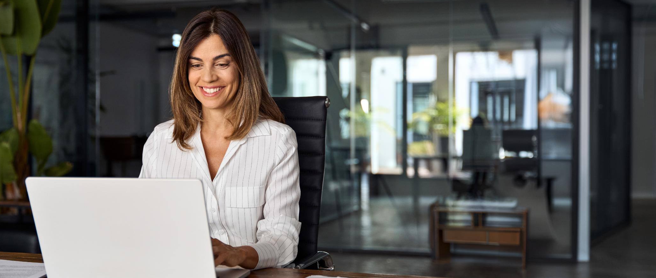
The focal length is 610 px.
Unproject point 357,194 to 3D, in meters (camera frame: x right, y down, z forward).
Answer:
(0.25, 0.48, 5.30)

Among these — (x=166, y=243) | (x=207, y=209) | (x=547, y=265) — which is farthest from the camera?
(x=547, y=265)

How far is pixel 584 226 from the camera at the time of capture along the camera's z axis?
4.85m

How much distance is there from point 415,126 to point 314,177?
324 cm

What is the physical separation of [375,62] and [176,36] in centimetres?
585

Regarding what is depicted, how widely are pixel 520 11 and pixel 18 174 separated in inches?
150

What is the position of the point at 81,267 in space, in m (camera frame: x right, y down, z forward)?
(-0.44, 0.23, 1.10)

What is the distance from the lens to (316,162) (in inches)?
76.6

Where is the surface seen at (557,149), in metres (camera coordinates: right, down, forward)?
(1.83, 0.08, 4.84)

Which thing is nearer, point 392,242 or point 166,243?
point 166,243

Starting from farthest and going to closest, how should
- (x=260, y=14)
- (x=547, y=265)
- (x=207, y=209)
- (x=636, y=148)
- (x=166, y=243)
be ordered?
(x=636, y=148) > (x=260, y=14) > (x=547, y=265) > (x=207, y=209) > (x=166, y=243)

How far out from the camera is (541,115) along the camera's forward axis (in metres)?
4.86

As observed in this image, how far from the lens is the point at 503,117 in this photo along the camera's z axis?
489 centimetres

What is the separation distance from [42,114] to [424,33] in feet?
10.5

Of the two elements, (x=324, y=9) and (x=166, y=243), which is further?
(x=324, y=9)

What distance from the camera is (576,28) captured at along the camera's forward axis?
4809mm

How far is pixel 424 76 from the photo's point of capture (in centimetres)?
503

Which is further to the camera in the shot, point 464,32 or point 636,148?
point 636,148

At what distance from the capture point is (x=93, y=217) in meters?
1.03

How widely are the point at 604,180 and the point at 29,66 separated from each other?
5.35m

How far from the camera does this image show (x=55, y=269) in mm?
1115

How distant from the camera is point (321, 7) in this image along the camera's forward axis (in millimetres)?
5337

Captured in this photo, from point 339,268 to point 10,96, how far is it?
9.64 feet
